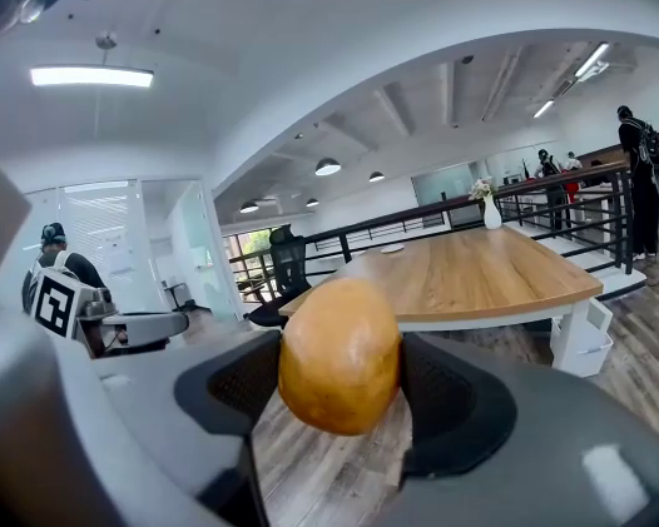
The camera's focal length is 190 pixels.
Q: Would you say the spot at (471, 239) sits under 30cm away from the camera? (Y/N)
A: N
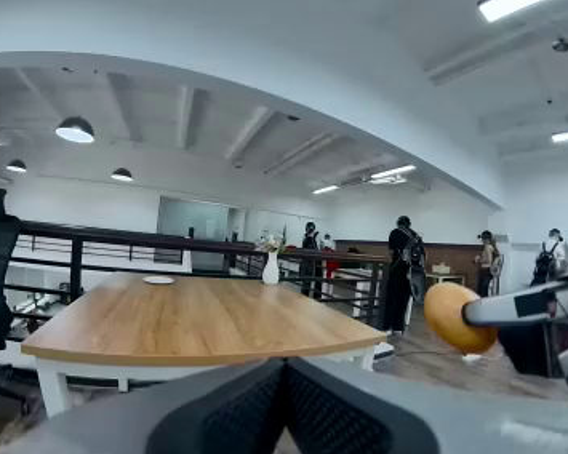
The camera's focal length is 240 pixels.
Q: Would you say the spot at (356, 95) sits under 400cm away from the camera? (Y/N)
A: Y
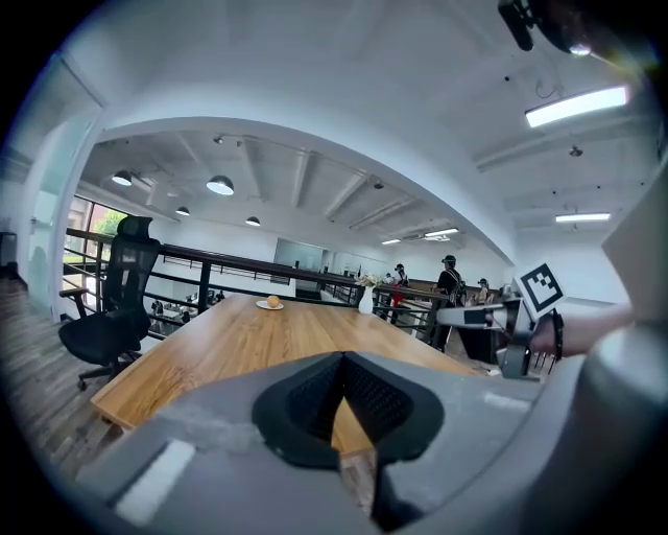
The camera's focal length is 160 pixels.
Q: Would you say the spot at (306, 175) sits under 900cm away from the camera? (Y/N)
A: Y
